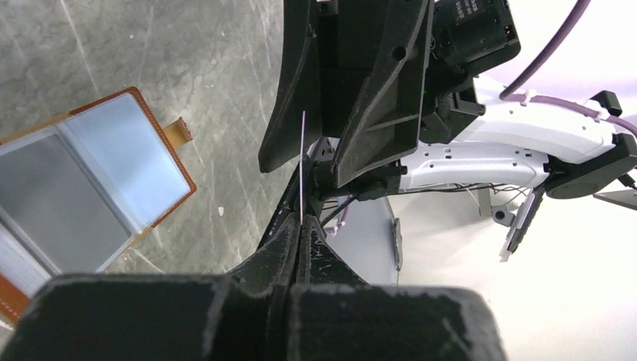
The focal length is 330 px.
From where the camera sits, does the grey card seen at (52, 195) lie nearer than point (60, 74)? Yes.
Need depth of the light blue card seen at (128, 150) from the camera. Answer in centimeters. 24.9 centimeters.
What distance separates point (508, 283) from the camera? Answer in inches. 43.1 inches.
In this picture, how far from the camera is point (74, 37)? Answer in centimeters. 23.9 centimeters.
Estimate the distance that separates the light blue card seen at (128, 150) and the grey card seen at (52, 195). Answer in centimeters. 6.4 centimeters.
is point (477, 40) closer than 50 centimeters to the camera Yes.
